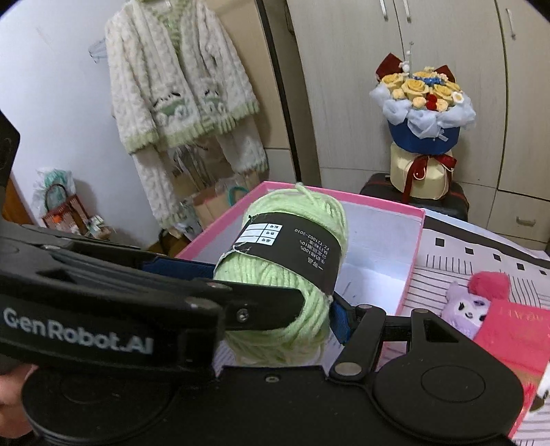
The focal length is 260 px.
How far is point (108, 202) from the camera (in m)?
1.215
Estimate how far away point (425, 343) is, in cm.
6.0
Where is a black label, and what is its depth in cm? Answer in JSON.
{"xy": [289, 240], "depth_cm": 12.5}
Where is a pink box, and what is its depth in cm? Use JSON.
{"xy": [384, 230], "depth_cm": 26.1}
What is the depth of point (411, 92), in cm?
44.1
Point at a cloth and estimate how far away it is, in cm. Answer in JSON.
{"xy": [171, 96], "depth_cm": 72.6}
